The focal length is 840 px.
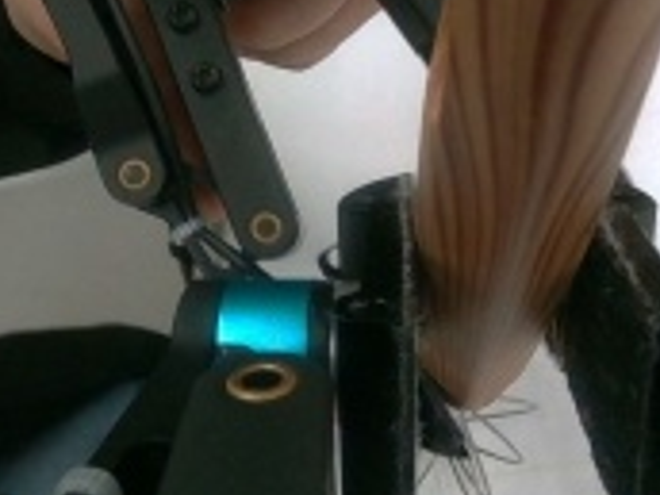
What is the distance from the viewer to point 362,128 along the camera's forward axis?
415mm

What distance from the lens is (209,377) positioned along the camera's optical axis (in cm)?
6.9

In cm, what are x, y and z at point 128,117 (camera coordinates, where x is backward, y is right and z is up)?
(-14.3, -3.4, 2.2)

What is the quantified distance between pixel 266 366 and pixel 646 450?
1.46 inches

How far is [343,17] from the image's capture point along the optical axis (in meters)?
0.21

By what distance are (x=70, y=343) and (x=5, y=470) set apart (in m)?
0.06

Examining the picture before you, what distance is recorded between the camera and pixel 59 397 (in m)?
0.37

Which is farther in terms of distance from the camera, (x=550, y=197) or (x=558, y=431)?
(x=558, y=431)

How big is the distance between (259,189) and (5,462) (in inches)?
11.24

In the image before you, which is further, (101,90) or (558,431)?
(558,431)

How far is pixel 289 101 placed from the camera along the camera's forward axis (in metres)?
0.44

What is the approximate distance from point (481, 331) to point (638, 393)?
20 mm

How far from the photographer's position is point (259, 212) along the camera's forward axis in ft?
0.45

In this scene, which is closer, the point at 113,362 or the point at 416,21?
the point at 416,21

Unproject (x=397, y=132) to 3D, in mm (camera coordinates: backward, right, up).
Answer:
(-409, 34, 57)

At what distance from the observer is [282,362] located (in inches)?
2.74

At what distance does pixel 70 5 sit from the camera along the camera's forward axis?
0.466 ft
